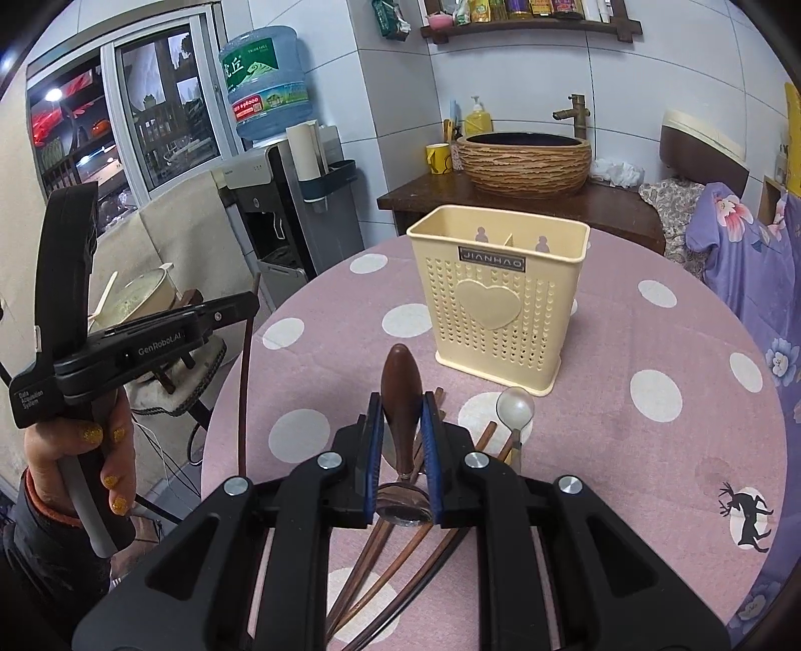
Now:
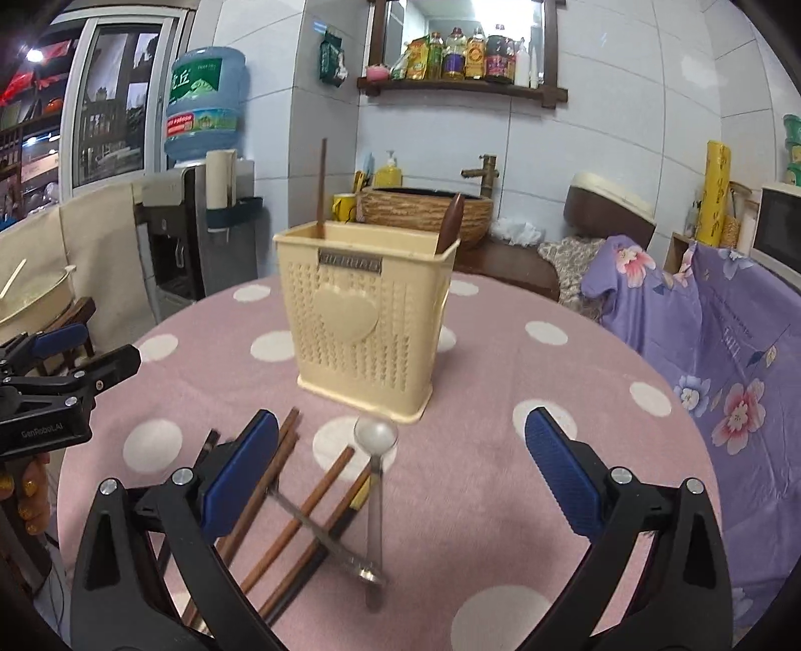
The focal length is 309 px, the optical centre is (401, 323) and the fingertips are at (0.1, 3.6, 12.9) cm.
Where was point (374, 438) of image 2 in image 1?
[514, 414]
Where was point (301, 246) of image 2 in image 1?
[438, 242]
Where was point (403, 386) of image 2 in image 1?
[540, 366]
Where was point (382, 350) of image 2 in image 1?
[522, 336]
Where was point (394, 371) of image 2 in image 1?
[532, 353]
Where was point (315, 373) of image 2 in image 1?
[453, 351]
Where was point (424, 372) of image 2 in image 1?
[557, 350]
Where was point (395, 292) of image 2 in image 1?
[538, 287]
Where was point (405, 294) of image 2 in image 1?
[548, 289]
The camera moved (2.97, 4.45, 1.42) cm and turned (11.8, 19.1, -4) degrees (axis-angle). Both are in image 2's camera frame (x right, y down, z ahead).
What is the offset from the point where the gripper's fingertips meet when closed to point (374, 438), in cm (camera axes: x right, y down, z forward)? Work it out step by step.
In image 1: (514, 414)
Lens distortion: small
Corrected for the turn = (514, 414) rotated by (-11.8, -19.1, 4) degrees = (402, 485)
Shift in y = 485 − 438 = 47 px
Pixels from centre = 485 − 323 = 162 px
Depth = (focal length × move down − pixels from centre × move ahead) ÷ shift = (309 × 4.45 − 162 × 1.42) ÷ 47 = (1375.05 − 230.04) ÷ 47 = 1145.01 ÷ 47 = 24.4 cm
Right of the camera ≈ -2.3 cm
Down from the camera ≈ 9.7 cm
Offset = (right, down, depth) − fingertips = (-2.3, 9.7, 24.4) − (0.1, 3.6, 12.9) = (-2.4, 6.1, 11.5) cm
Is that point where the fingertips would close? no
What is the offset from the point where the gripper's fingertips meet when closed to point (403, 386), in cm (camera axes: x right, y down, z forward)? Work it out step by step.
In image 1: (540, 366)
Lens distortion: small
Corrected for the turn = (540, 366) rotated by (-11.8, -19.1, 4) degrees = (427, 433)
Shift in y = 433 − 386 = 47 px
Pixels from centre = 433 − 323 = 110 px
Depth = (focal length × move down − pixels from centre × move ahead) ÷ shift = (309 × 4.45 − 110 × 1.42) ÷ 47 = (1375.05 − 156.2) ÷ 47 = 1218.85 ÷ 47 = 25.9 cm
Right of the camera = (x − centre x) × depth ÷ focal length = (403 − 401) × 25.9 ÷ 309 = 0.2 cm
Down from the camera = (y − centre y) × depth ÷ focal length = (386 − 323) × 25.9 ÷ 309 = 5.3 cm
Offset = (right, down, depth) − fingertips = (0.2, 5.3, 25.9) − (0.1, 3.6, 12.9) = (0.1, 1.7, 13.0) cm
Is that point where the fingertips would close? no
